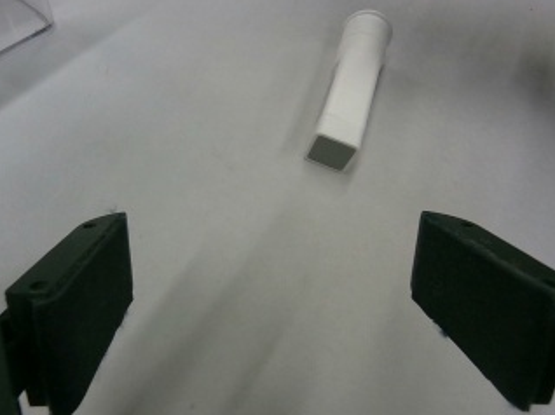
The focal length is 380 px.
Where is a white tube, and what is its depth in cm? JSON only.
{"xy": [367, 35], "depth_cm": 18.9}
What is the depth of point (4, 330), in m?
0.064
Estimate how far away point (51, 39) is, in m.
0.185
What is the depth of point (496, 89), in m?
0.224
